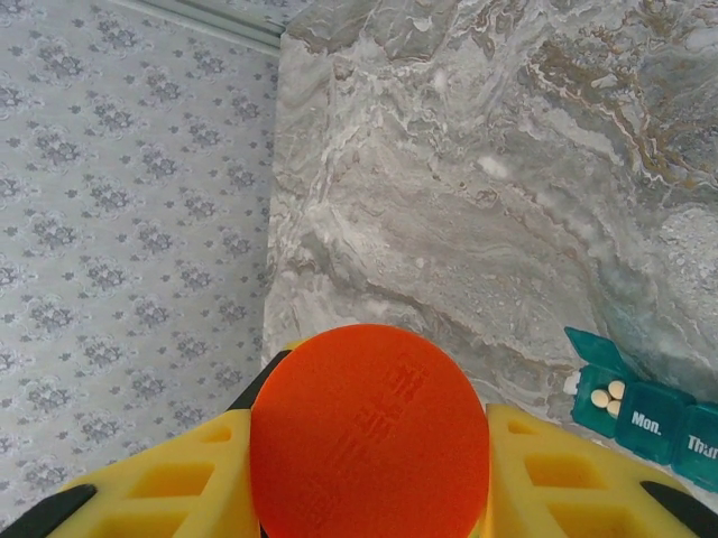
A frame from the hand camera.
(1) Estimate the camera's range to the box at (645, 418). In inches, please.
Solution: Roughly 9.5 inches.
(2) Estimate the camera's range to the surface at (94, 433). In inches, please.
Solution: Roughly 25.6 inches.
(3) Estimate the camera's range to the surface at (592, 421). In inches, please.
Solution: Roughly 10.6 inches.
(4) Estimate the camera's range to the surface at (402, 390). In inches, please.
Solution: Roughly 3.2 inches.
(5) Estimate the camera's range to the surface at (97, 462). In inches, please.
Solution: Roughly 25.8 inches.
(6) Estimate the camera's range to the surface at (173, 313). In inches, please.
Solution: Roughly 27.6 inches.
